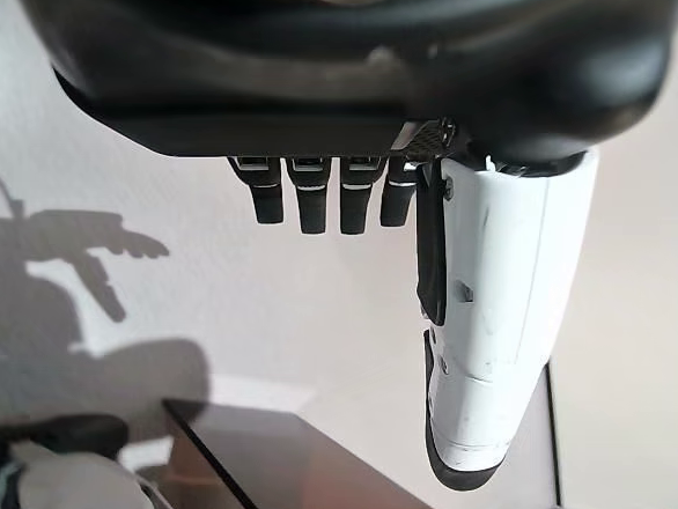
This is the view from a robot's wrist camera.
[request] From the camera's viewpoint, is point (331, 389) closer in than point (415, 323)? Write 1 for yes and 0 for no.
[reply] 1
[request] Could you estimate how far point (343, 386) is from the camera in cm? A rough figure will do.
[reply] 84 centimeters
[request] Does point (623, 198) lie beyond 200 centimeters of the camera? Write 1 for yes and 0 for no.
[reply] 0
